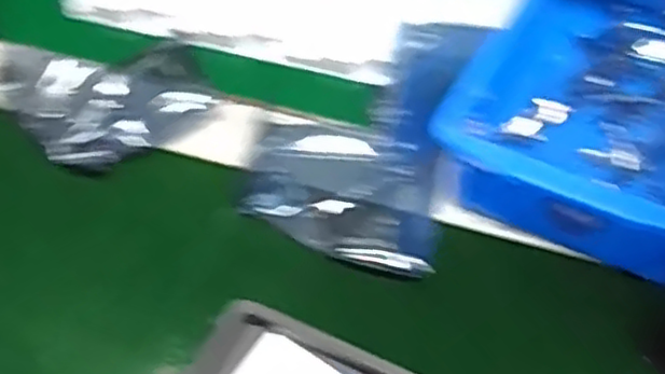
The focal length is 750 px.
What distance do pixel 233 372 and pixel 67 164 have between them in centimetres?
15.5

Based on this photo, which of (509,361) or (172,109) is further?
(172,109)

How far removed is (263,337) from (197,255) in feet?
0.219

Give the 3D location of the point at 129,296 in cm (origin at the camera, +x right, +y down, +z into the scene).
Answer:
(-10.1, 5.6, 38.4)

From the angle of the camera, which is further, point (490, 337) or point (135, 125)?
point (135, 125)

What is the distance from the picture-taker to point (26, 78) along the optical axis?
45.4cm

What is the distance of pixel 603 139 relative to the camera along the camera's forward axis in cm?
39.8

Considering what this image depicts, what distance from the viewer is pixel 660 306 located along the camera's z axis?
354mm

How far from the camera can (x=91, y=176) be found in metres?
0.421

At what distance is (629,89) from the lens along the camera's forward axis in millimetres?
413

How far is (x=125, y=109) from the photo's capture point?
1.419 ft

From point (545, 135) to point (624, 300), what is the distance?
3.81 inches

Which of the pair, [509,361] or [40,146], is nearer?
[509,361]

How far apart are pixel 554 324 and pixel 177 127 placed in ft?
0.769

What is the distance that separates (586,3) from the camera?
1.477 ft

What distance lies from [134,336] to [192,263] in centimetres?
4.7

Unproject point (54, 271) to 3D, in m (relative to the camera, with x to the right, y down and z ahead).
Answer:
(-0.141, 0.044, 0.395)

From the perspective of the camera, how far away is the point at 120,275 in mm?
390

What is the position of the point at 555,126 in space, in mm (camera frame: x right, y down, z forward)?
(121, -32, 405)

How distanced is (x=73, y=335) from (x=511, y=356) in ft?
0.722

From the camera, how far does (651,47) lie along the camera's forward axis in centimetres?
42.8
